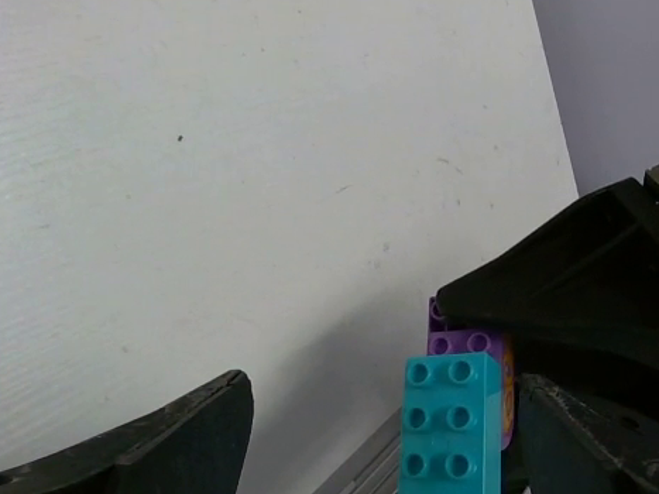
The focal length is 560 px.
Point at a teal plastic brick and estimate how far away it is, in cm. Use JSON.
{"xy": [449, 486], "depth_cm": 18.5}
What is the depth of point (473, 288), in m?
0.217
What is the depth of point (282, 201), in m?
0.329
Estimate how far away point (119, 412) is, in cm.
25.6
